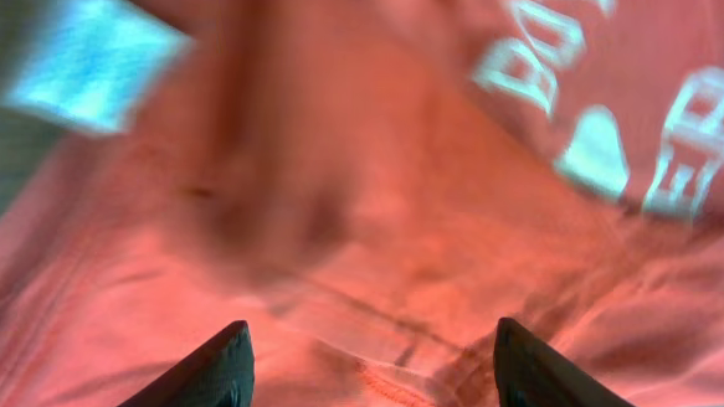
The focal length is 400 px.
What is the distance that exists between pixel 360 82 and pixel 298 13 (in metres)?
0.030

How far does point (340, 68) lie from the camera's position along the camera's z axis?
13.8 cm

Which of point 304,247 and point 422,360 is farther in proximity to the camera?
point 422,360

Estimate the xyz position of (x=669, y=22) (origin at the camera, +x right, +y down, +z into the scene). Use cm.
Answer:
(14.5, -8.5, 18.2)

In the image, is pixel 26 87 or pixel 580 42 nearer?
pixel 26 87

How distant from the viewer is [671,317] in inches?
8.88

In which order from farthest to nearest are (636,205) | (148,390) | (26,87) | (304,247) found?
(636,205) > (304,247) > (26,87) > (148,390)

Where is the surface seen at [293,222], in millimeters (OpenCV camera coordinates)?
(-24, 7, 144)

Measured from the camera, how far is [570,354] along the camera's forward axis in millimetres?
205

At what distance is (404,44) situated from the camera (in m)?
0.143

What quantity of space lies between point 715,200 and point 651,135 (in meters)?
0.070

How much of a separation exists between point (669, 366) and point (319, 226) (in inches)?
9.30

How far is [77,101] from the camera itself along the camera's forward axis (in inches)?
4.55

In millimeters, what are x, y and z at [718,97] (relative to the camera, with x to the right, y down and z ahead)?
(187, -56, 201)

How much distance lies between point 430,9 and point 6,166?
140 mm

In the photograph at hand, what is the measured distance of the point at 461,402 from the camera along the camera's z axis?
18.8cm

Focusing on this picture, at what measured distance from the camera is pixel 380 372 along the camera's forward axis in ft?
0.557

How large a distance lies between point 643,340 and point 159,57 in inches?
10.67

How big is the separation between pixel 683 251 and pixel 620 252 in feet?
0.165

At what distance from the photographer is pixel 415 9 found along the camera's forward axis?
0.464 ft

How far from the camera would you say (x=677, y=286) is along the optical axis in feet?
0.728

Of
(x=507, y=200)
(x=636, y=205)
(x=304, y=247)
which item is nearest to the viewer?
(x=304, y=247)

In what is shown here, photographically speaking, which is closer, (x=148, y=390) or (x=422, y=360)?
(x=148, y=390)
